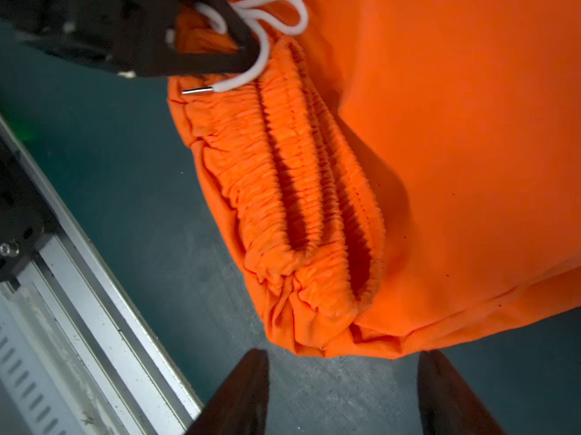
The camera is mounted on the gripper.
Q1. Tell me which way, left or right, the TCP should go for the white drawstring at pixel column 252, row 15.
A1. Left.

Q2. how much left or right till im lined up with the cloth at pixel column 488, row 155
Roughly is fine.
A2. 0.09 m right.

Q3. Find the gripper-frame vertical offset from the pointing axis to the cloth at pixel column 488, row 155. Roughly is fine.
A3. 0.03 m up.

